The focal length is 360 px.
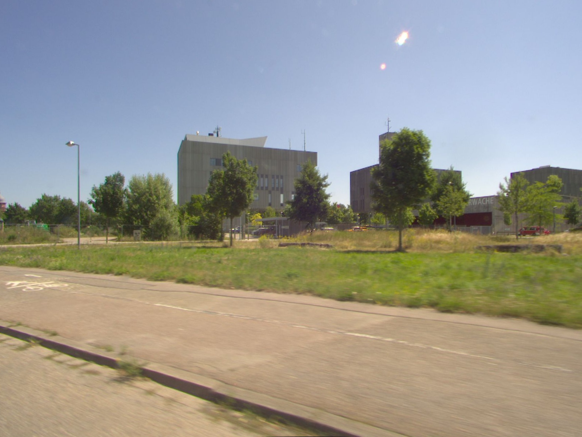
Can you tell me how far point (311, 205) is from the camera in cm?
4135

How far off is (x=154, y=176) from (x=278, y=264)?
142 feet

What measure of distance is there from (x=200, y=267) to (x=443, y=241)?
1653cm

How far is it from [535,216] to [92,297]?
5065 cm

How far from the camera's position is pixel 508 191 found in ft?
115

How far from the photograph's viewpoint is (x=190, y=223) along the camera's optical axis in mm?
57103

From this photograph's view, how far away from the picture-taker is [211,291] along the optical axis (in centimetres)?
780

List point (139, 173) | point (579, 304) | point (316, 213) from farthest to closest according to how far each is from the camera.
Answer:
1. point (139, 173)
2. point (316, 213)
3. point (579, 304)

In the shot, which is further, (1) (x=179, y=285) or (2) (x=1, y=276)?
(2) (x=1, y=276)

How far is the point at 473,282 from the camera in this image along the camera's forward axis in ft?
27.1

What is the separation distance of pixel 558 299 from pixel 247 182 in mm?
23280

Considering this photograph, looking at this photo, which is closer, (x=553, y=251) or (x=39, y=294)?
(x=39, y=294)

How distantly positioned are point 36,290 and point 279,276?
548 centimetres

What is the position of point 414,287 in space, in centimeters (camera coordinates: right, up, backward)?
(265, -141, -753)

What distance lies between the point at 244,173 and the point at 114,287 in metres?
19.8

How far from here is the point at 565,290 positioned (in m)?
7.11

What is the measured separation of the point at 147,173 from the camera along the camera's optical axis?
50.3m

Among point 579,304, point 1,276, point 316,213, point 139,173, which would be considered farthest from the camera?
point 139,173

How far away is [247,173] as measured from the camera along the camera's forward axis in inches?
1054

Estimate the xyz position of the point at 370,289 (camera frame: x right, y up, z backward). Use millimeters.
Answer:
(1599, -1364, -7101)

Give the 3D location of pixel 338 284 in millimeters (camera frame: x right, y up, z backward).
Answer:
(957, -1276, -7118)

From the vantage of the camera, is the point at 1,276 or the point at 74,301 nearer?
the point at 74,301

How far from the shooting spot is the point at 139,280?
940 centimetres
